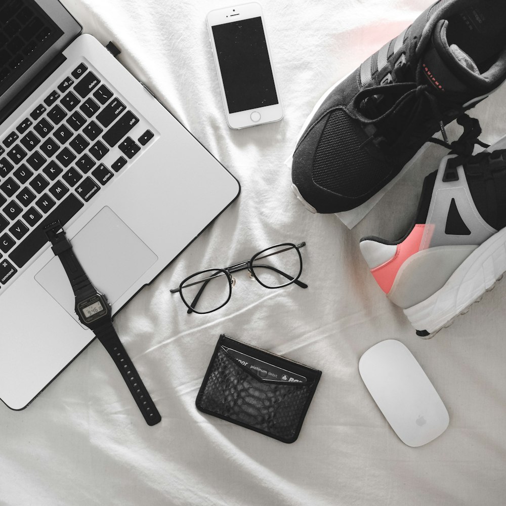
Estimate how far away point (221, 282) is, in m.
0.688
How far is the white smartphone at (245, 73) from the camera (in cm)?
67.0
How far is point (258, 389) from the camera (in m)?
0.672
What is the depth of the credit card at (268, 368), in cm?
66.9
